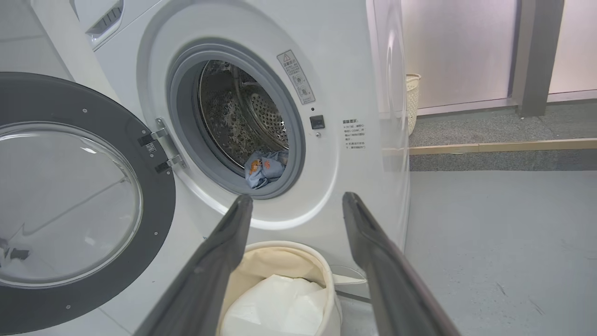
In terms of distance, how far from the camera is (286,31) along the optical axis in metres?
0.313

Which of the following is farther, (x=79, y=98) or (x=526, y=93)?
(x=526, y=93)

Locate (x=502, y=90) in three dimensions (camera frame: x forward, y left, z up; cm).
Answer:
(100.3, -92.8, 34.4)

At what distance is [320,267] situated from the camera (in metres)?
0.487

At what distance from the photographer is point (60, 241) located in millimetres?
440

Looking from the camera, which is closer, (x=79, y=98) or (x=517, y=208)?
(x=79, y=98)

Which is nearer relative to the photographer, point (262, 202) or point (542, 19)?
point (262, 202)

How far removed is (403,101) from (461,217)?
1.438 feet

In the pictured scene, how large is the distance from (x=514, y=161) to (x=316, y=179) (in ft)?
2.812

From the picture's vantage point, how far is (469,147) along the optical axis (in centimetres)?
87.2

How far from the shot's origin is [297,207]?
0.513 metres

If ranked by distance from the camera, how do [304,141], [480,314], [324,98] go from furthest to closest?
[480,314] > [304,141] > [324,98]

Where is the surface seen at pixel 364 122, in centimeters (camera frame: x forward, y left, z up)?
(33.0, -9.7, 6.3)

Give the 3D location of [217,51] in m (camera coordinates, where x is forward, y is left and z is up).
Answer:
(0.391, 0.137, 0.199)

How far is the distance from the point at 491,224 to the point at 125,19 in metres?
1.049

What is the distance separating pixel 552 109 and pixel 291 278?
1237 millimetres

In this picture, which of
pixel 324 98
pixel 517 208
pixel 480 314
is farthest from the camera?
pixel 517 208

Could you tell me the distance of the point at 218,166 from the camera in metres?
0.599

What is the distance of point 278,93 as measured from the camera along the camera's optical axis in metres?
0.383

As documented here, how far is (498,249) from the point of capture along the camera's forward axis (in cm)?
59.9

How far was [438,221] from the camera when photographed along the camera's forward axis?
73.8cm

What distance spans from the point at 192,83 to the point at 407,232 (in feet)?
2.436

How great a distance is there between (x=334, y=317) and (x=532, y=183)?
2.819 ft
